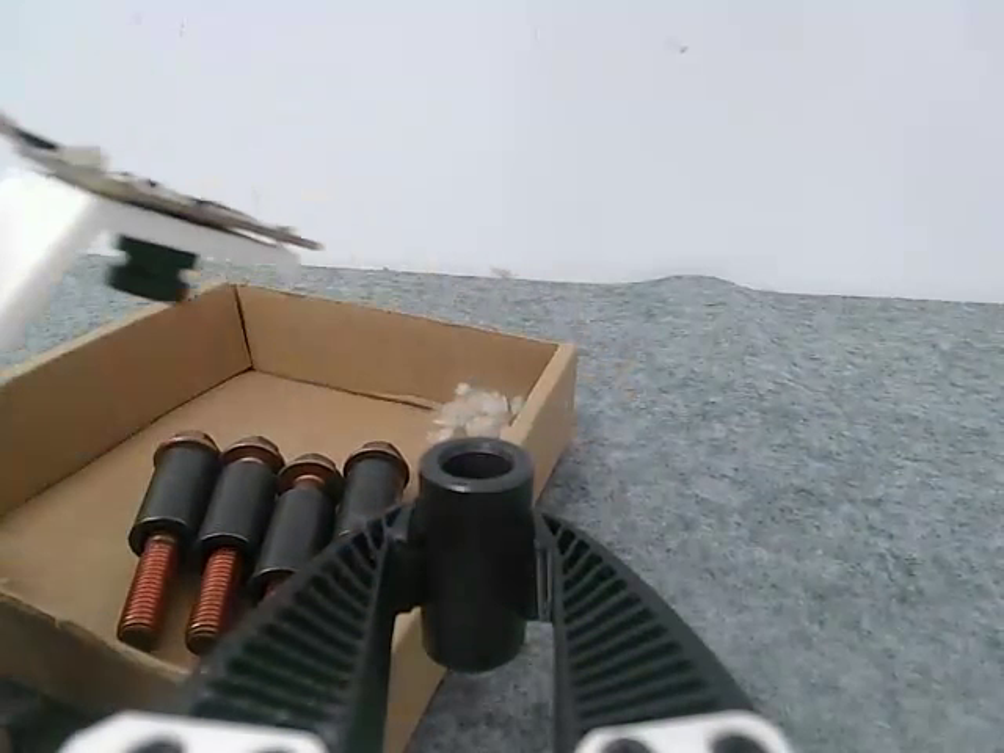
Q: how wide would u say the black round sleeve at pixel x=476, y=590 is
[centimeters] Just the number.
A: 1.9
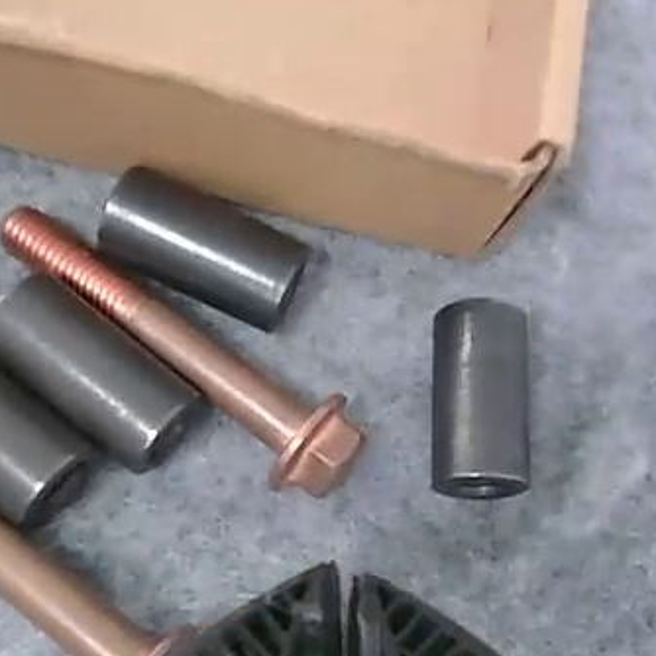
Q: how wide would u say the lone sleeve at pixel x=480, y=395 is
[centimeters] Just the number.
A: 1.8
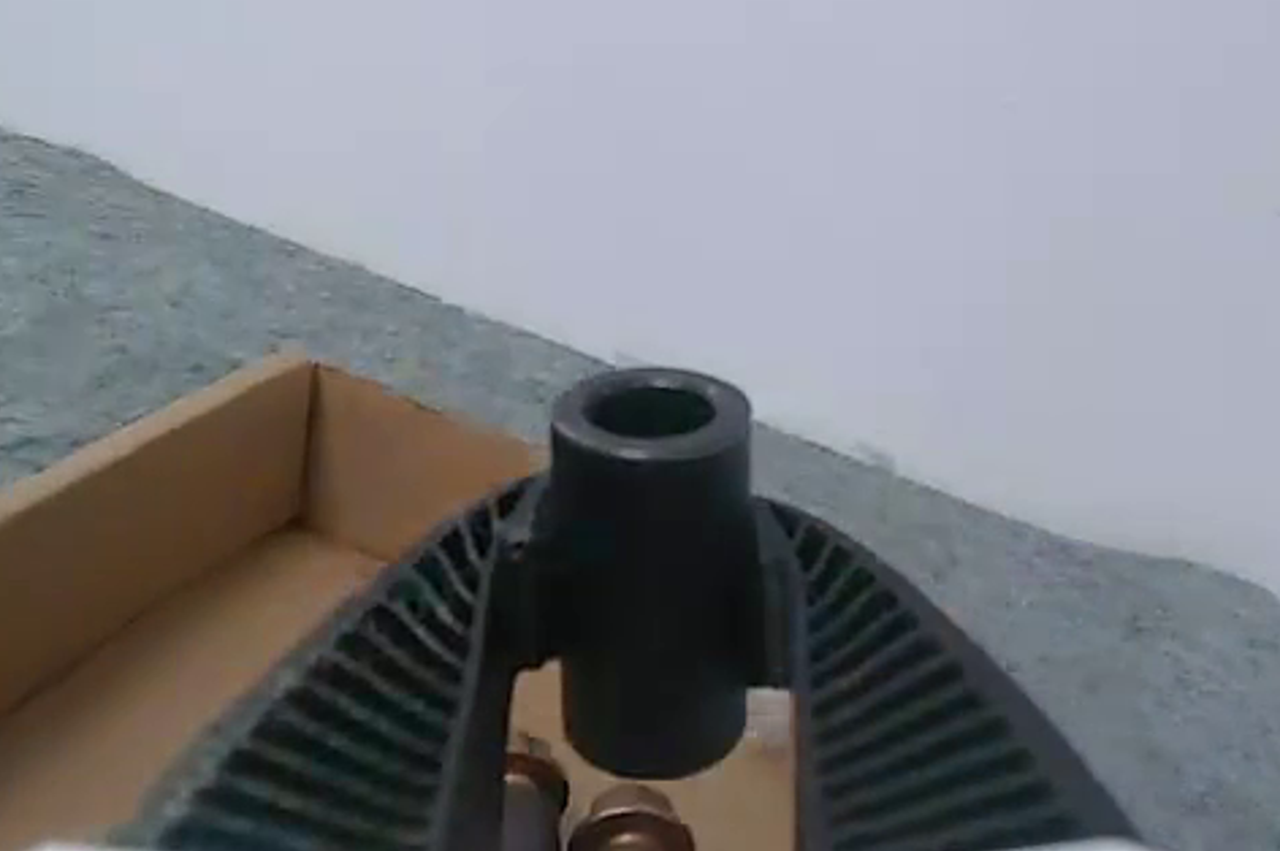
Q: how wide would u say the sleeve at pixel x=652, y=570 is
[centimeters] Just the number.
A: 2.1
